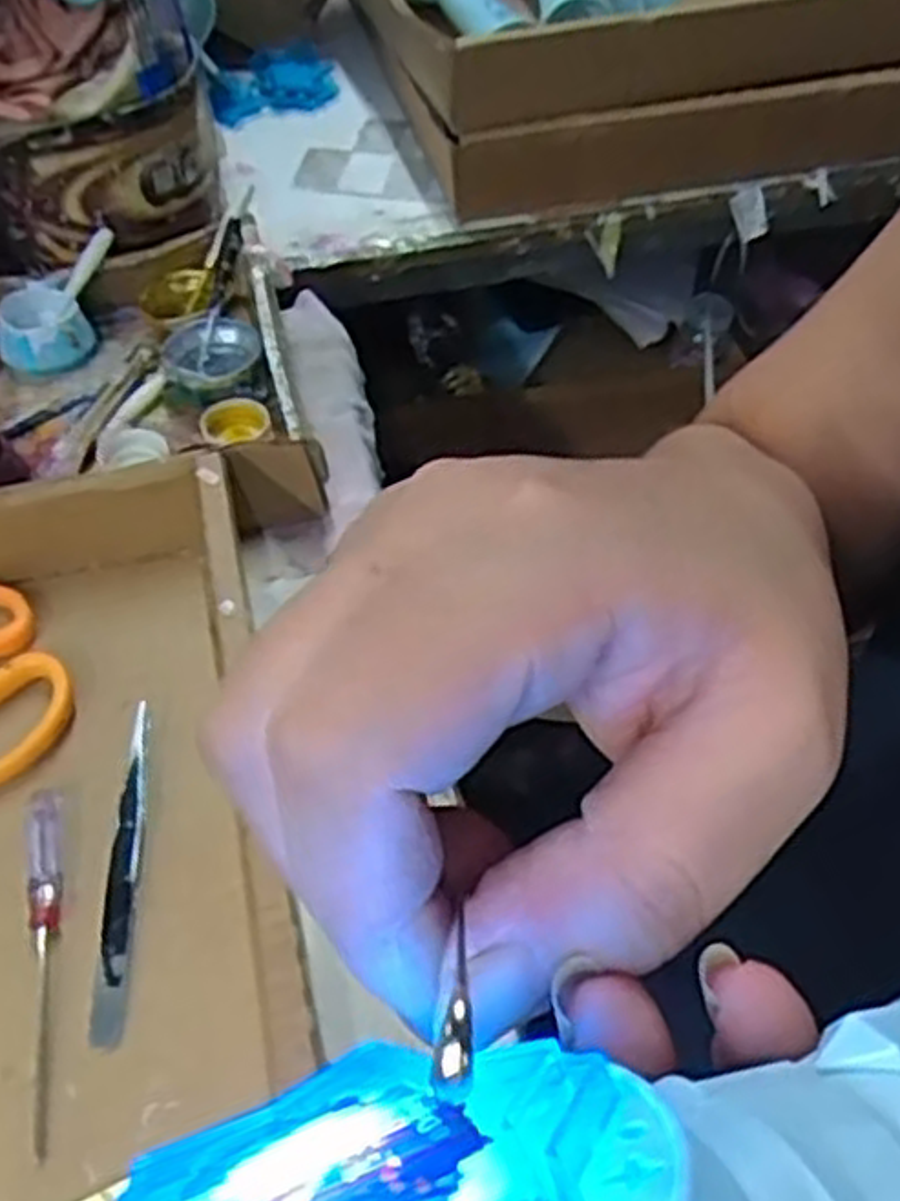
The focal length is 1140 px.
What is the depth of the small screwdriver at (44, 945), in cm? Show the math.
Edge pixels: (47, 790), (44, 1160)
Physical span across the line of sight ≈ 12.3 cm
Span in the image = √((47 − 44)² + (1160 − 790)²) = 370 px
Distance = focal length × physical span ÷ span in the image = 1140 × 12.3 ÷ 370 = 37.9 cm
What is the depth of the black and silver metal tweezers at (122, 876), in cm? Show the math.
Edge pixels: (140, 701), (105, 1048)
Physical span across the line of sight ≈ 12.4 cm
Span in the image = √((140 − 105)² + (1048 − 701)²) = 349 px
Distance = focal length × physical span ÷ span in the image = 1140 × 12.4 ÷ 349 = 40.5 cm
